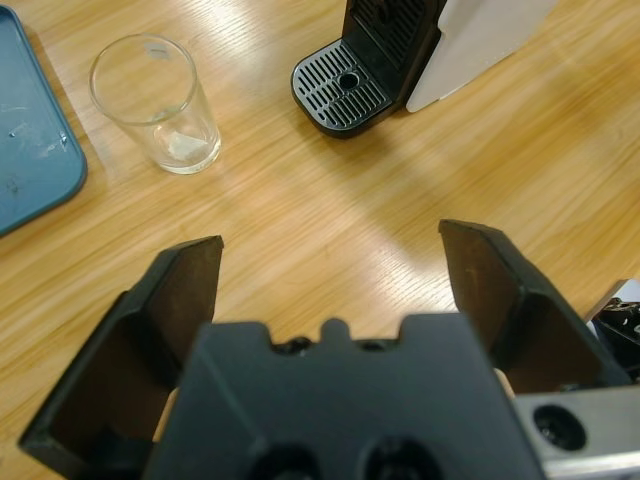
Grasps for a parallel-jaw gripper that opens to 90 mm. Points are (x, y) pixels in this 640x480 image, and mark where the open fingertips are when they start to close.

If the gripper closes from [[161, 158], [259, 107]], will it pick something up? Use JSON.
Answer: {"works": false, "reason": "slips"}

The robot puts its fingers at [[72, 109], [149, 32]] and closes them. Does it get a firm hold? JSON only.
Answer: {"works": false, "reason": "slips"}

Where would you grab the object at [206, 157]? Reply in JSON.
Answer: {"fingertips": [[104, 132], [212, 78]]}

